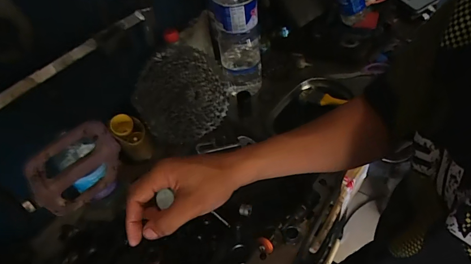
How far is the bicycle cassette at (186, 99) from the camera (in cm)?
69.7
